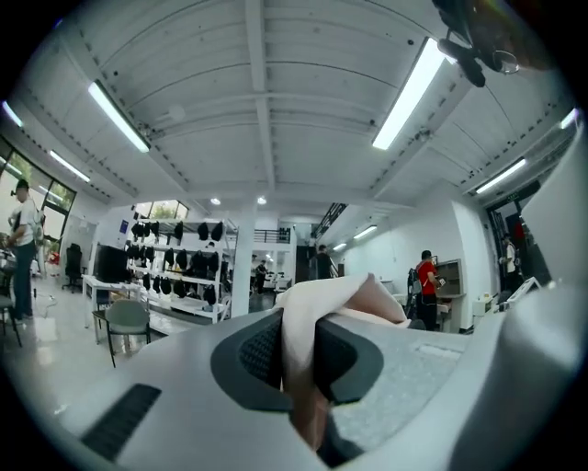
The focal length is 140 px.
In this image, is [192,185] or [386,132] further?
[192,185]

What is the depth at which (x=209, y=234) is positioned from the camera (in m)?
1.86

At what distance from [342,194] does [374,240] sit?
2.61m

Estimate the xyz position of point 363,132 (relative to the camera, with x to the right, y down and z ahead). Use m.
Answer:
(0.934, -1.382, 1.465)

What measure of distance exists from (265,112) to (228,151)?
99.5 centimetres

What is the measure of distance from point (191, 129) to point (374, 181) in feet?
10.43

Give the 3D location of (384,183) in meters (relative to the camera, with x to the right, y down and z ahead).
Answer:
(1.683, -0.994, 2.187)

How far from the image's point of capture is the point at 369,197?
2.65m

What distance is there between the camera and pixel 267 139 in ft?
4.91

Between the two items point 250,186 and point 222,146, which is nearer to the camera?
point 222,146

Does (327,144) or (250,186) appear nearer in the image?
(327,144)

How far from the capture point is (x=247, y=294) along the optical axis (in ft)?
6.84

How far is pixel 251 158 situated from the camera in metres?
2.03

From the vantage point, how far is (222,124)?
139.6cm

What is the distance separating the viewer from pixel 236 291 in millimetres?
2067

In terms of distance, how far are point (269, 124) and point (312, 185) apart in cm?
144.6

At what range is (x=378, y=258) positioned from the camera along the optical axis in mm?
4025

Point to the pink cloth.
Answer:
(316, 304)
